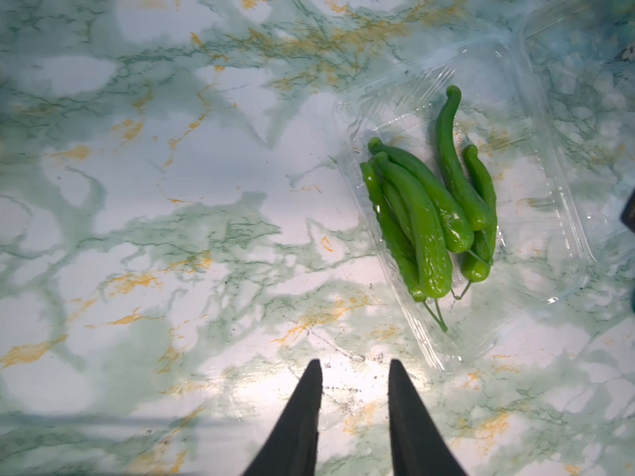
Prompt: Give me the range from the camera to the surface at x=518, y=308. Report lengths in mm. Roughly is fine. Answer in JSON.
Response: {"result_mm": 219}

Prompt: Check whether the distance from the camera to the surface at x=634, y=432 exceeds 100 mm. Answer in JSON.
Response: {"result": true}

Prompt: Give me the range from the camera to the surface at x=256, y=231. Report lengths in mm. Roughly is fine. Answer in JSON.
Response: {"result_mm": 197}

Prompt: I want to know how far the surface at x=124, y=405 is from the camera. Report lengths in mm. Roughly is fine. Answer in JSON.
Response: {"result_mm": 197}

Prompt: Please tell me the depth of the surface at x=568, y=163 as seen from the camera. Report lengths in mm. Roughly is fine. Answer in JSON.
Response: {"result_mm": 216}

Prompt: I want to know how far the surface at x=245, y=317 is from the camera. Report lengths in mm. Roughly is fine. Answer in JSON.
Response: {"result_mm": 200}

